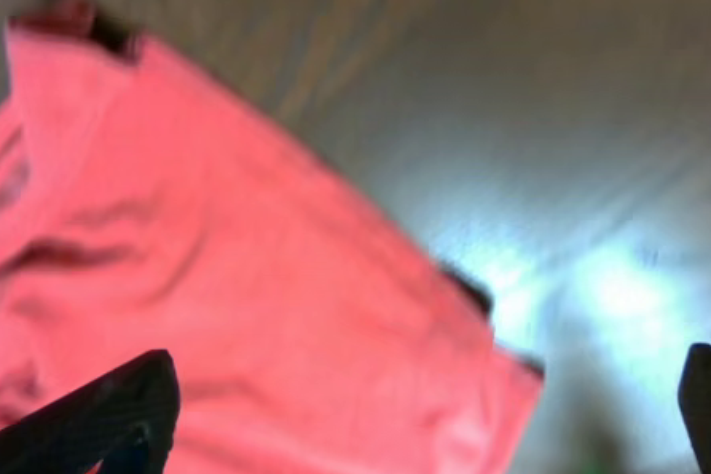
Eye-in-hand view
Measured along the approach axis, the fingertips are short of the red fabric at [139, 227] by 23.0cm.
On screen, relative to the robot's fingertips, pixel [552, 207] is higher.
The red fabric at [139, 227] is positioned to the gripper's left.
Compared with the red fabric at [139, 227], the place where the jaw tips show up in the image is lower.
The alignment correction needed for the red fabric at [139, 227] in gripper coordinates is 19.1cm to the left and 8.8cm down.
